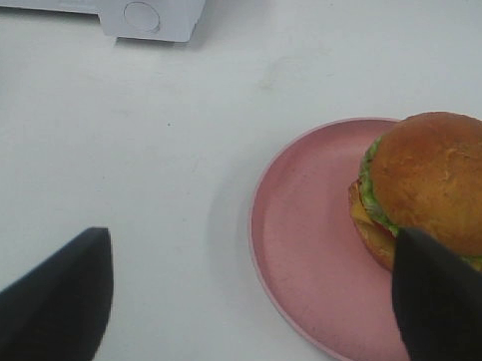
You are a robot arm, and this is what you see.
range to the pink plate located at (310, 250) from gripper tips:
10.6 inches
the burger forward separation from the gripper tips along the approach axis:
6.8 inches
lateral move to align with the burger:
4.9 inches to the right
